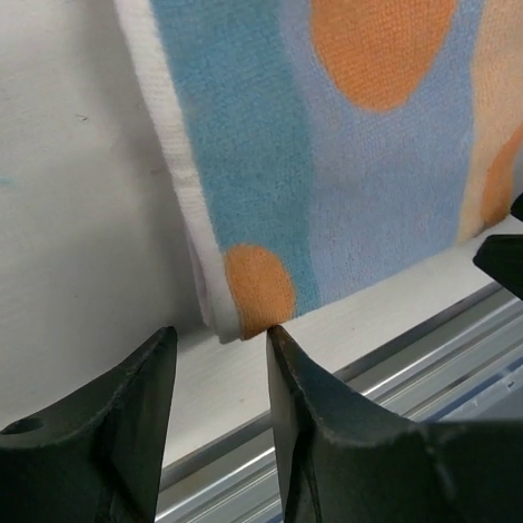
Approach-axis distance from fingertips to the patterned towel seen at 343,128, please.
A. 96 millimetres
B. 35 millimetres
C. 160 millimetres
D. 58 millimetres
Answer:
B
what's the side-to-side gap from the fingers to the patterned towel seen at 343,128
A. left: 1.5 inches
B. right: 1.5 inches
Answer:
B
